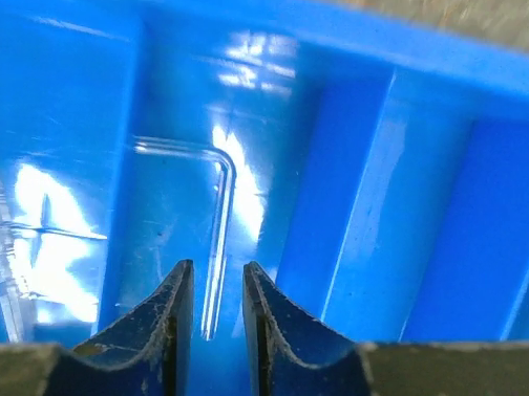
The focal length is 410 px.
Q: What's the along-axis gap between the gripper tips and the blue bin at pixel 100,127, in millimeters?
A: About 67 mm.
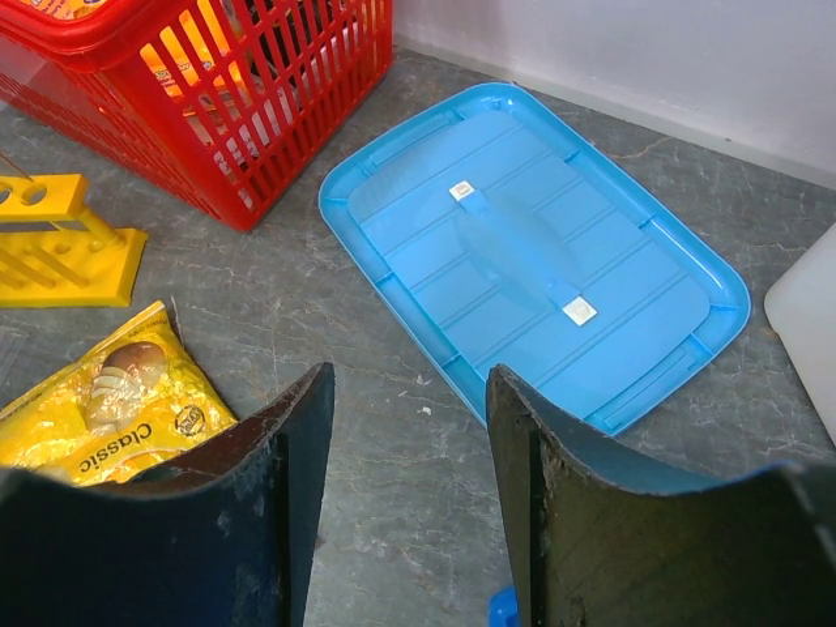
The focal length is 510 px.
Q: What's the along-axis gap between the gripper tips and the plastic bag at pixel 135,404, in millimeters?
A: About 122 mm.
